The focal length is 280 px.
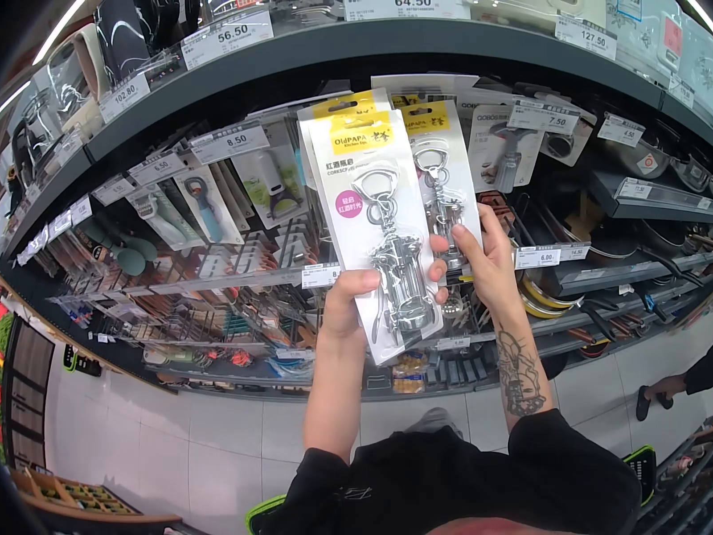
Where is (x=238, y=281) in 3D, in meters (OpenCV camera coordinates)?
(-0.232, 0.027, 0.507)

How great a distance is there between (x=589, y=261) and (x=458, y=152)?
20.40 inches

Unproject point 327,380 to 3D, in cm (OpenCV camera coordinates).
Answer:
(-3.8, 13.8, 31.8)

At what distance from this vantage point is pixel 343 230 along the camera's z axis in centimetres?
23.9

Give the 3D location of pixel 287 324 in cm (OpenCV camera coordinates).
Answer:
(-24.7, 19.9, 94.0)

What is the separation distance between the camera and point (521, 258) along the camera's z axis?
0.432 metres

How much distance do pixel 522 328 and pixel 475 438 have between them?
1326 mm

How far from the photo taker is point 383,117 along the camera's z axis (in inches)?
9.04

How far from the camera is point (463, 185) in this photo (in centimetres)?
30.2

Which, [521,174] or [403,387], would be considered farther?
[403,387]

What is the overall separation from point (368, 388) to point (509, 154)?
4.119 feet

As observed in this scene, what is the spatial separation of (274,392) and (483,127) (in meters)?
1.520

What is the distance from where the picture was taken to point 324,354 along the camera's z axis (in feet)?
1.009

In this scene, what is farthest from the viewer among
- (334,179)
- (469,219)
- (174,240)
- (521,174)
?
(174,240)

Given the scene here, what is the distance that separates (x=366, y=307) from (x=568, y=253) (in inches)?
17.80

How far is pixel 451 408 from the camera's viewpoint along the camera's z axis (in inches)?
51.24

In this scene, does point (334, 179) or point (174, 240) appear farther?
point (174, 240)

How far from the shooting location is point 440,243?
9.92 inches

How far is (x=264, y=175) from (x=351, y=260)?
257 mm

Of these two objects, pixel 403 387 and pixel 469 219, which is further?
pixel 403 387

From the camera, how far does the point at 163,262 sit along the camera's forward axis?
2.112ft

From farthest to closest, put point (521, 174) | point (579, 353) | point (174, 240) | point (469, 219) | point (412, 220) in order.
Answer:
point (579, 353), point (174, 240), point (521, 174), point (469, 219), point (412, 220)

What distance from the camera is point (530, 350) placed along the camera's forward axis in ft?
1.027
